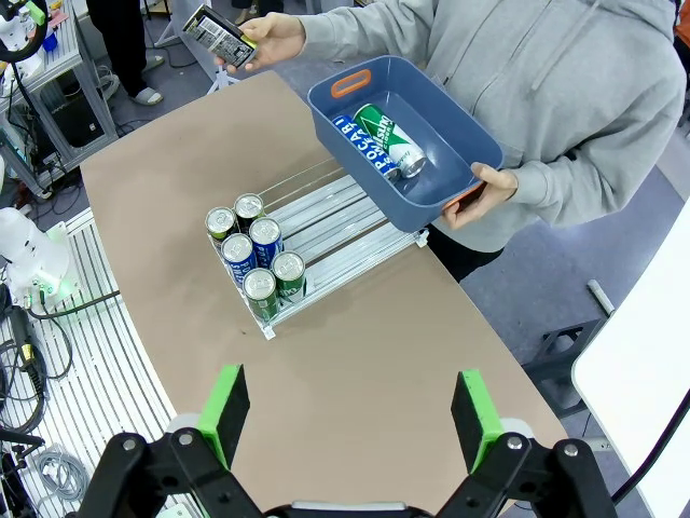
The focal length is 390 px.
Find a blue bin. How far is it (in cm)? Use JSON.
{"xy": [454, 140], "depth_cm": 61.0}
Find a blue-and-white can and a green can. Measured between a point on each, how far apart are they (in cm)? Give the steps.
Blue-and-white can: at (264, 231), depth ≈ 62.6 cm
Green can: at (260, 281), depth ≈ 59.1 cm
Difference across the image ≈ 8.0 cm
Depth difference = 62.6 - 59.1 = 3.5 cm
Distance = sqrt(difference across the image^2 + depth difference^2) = sqrt(8.0^2 + 3.5^2) = 8.7 cm
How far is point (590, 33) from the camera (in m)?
0.401
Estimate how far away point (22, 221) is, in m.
0.655
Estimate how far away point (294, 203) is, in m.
0.811
